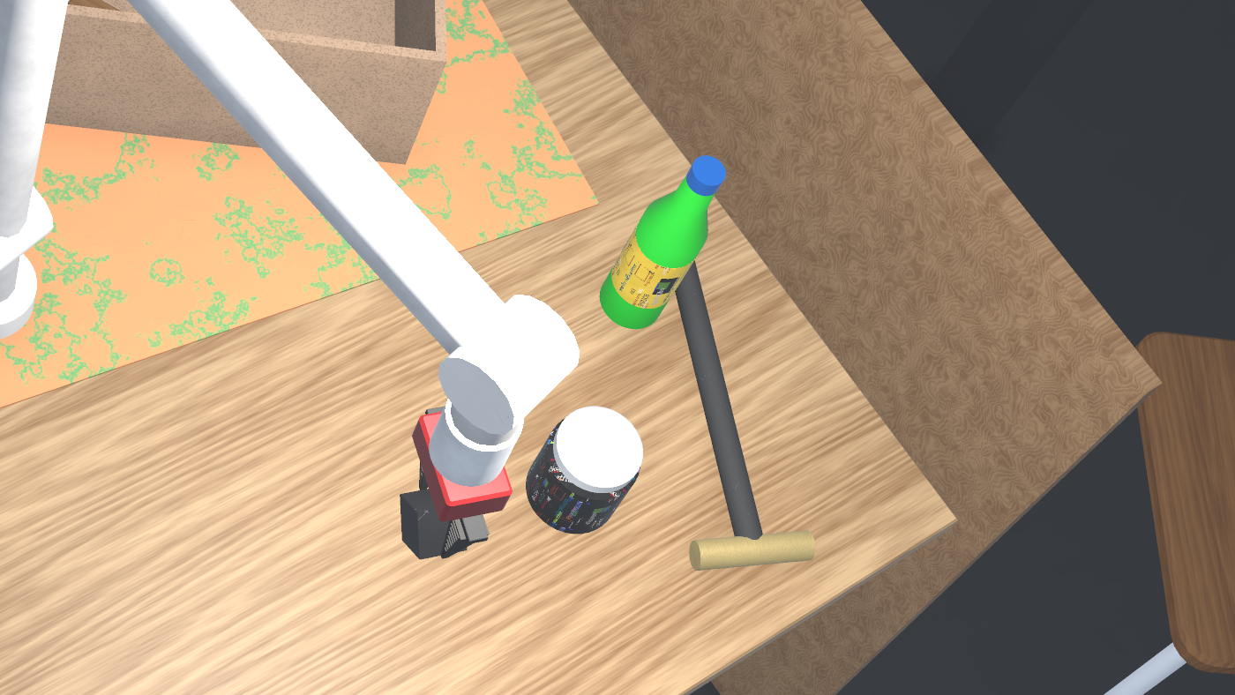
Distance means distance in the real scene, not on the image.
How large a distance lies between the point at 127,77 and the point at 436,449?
60.4 centimetres

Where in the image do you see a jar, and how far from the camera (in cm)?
(584, 470), 206.0 cm

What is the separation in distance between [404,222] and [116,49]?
604 millimetres

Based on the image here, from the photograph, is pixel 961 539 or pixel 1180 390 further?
pixel 1180 390

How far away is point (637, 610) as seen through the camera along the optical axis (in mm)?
2123

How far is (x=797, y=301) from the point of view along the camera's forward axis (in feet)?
8.60

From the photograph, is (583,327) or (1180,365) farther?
(1180,365)

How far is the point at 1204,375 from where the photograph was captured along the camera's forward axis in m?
3.01

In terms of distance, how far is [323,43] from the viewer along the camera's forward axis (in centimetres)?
209.5

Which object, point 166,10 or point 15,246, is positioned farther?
point 15,246

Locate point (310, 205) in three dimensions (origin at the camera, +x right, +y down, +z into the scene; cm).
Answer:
(-27.8, -12.9, 221.6)

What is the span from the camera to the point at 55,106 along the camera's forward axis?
7.067ft

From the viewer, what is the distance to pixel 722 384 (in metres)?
2.23

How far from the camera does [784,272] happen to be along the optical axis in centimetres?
261.6

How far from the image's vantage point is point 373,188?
5.182 feet

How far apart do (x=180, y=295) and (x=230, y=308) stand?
0.04 metres

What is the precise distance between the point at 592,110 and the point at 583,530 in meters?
0.45

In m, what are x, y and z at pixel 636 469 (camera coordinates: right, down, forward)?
(0.016, 0.103, 2.075)
